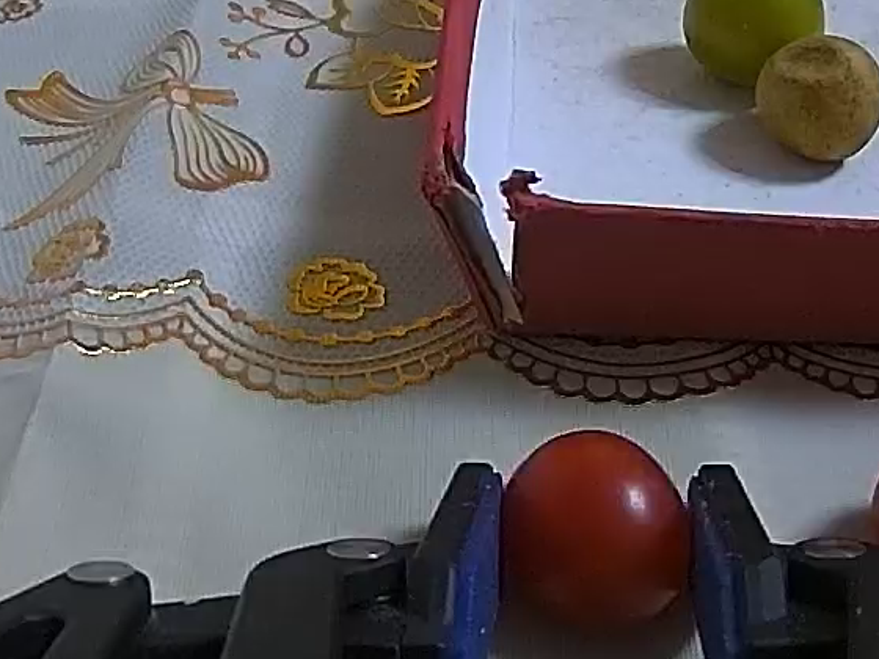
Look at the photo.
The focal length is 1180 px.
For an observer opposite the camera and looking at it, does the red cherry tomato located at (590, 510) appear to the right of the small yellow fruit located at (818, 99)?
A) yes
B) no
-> A
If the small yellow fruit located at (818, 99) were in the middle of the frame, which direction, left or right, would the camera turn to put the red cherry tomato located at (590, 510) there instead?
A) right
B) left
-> B
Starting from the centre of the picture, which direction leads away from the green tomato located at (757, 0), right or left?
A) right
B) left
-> B
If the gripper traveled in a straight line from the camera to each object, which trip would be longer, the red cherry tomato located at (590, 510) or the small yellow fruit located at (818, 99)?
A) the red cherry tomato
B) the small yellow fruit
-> B
